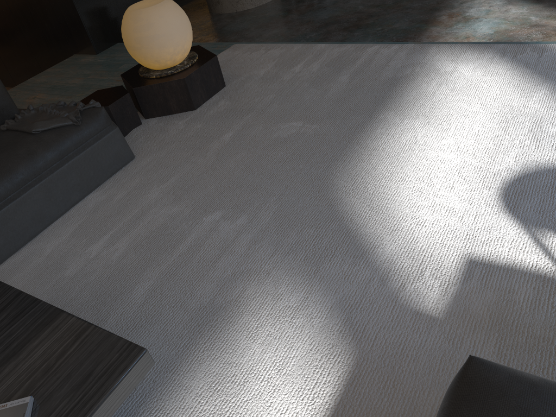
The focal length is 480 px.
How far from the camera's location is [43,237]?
2.40m

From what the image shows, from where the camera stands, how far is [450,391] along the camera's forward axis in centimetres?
102

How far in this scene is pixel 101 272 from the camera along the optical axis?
6.83 ft

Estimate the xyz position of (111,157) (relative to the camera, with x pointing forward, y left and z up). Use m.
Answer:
(2.71, 0.94, 0.29)

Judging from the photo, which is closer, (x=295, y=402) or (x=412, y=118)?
(x=295, y=402)

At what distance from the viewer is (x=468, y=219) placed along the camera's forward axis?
1876mm

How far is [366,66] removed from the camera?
10.6 feet

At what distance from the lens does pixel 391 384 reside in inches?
55.3

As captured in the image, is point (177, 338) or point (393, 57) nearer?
point (177, 338)

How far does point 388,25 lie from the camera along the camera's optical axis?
16.6 feet

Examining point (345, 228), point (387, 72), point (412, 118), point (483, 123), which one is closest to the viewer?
point (345, 228)

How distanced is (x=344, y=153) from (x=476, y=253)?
0.91m

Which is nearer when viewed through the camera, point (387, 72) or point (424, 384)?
point (424, 384)

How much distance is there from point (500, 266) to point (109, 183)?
6.64 ft

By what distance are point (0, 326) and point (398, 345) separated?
4.04 feet

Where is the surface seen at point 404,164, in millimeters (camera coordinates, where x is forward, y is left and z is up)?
(2250, -592, 207)

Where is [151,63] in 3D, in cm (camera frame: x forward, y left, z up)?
(317, 83, 95)

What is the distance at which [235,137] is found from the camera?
2803 mm

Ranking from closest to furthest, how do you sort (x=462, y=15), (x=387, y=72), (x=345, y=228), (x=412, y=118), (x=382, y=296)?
(x=382, y=296)
(x=345, y=228)
(x=412, y=118)
(x=387, y=72)
(x=462, y=15)

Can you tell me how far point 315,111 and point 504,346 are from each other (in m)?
1.79

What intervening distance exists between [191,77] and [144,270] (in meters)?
1.57

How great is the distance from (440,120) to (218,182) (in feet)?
3.91

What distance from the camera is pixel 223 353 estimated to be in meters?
1.62
